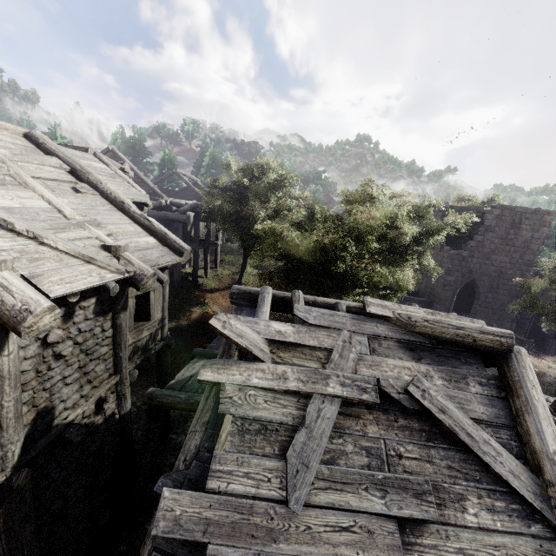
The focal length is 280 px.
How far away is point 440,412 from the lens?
3818 millimetres

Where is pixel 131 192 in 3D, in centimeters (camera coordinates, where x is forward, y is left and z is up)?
(1019, 536, 314)

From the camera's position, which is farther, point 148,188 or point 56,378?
point 148,188

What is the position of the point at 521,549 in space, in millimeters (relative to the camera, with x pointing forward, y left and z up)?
(3033, -2659, -2962)

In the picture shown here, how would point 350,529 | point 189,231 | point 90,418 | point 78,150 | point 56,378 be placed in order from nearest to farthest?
point 350,529 < point 56,378 < point 90,418 < point 78,150 < point 189,231

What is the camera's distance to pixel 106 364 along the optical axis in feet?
21.6

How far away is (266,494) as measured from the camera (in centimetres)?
303

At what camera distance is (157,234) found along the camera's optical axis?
834cm

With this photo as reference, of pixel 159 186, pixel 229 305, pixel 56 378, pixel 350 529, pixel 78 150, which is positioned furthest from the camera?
pixel 159 186

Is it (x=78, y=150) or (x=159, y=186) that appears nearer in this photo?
(x=78, y=150)

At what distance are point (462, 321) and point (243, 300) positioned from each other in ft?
13.3

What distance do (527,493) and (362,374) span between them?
2.23m

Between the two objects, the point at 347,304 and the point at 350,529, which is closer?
the point at 350,529

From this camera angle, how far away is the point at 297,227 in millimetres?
13375

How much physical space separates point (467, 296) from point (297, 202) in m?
20.8

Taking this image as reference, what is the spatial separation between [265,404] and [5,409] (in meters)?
4.14

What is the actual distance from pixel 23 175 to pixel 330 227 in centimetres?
1018

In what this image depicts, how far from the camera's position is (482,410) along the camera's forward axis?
406 cm

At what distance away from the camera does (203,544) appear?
3156 millimetres

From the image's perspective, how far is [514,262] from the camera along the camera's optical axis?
827 inches

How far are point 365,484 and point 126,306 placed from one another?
6151 mm

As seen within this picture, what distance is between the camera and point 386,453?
138 inches

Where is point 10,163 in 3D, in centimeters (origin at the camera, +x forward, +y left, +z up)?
(658, 632, 270)
